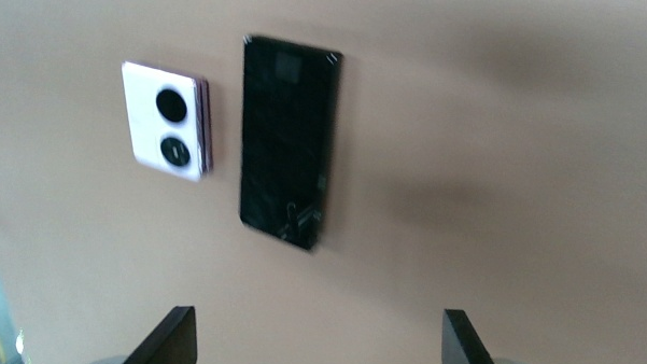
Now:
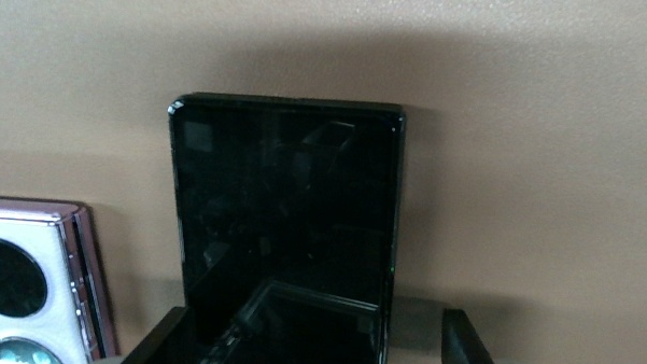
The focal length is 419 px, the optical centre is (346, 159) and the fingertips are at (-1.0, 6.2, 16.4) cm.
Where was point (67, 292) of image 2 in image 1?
[194, 117]
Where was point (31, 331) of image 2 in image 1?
[178, 132]
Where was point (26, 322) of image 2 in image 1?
[177, 127]
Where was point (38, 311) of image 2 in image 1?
[182, 122]
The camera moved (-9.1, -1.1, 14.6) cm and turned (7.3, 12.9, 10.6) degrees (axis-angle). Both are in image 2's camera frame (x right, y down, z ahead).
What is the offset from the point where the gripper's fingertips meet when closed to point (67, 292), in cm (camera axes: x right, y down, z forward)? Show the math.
Same point in image 1: (194, 117)
Lens distortion: small
Without the rotation = (194, 117) rotated by (-7.3, -12.9, -10.6) degrees = (75, 210)
Shift in y = 210 − 292 = -82 px
Pixels from centre = 210 − 159 = 51 px
Depth = (focal length × move down − pixels from centre × move ahead) / shift = (419 × (-1.1) − 51 × 14.6) / (-82) = (-460.9 − 744.6) / (-82) = -1205.5 / (-82) = 14.7 cm
Right of the camera = (x − centre x) × depth / focal length = (67 − 346) × 14.7 / 419 = -9.8 cm
Down from the camera = (y − centre y) × depth / focal length = (292 − 159) × 14.7 / 419 = 4.7 cm
From the fingertips = (right, down, depth) − fingertips = (-9.8, 4.7, 14.7) − (-1.0, 6.2, 16.4) = (-8.8, -1.5, -1.7) cm
If I closed now, would that point be between the fingertips? no
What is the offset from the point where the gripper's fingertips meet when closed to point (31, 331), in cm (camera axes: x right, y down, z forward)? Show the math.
Same point in image 1: (178, 132)
Lens distortion: small
Without the rotation = (178, 132) rotated by (-7.3, -12.9, -10.6) degrees = (57, 231)
Shift in y = 231 − 331 = -100 px
Pixels from centre = 231 − 159 = 72 px
Depth = (focal length × move down − pixels from centre × move ahead) / shift = (419 × (-1.1) − 72 × 14.6) / (-100) = (-460.9 − 1051.2) / (-100) = -1512.1 / (-100) = 15.1 cm
Right of the camera ≈ -11.5 cm
Down from the camera ≈ 6.3 cm
From the fingertips = (right, down, depth) − fingertips = (-11.5, 6.3, 15.1) − (-1.0, 6.2, 16.4) = (-10.5, 0.1, -1.3) cm
If I closed now, would that point be between the fingertips? no
